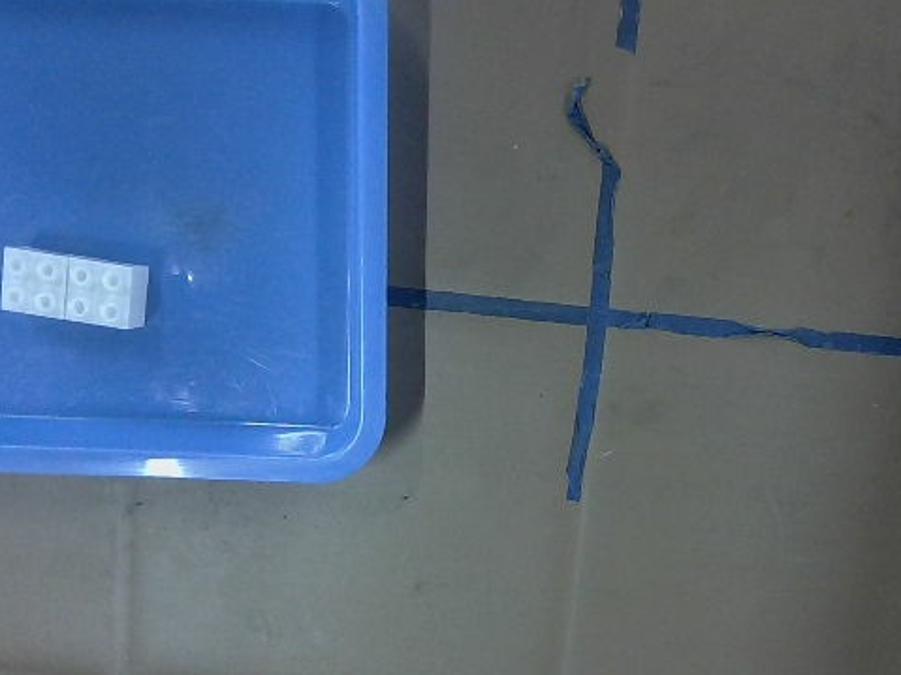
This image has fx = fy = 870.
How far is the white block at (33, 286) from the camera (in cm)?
43.5
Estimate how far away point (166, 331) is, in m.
0.47
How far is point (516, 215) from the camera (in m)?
0.45
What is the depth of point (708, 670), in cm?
50.1
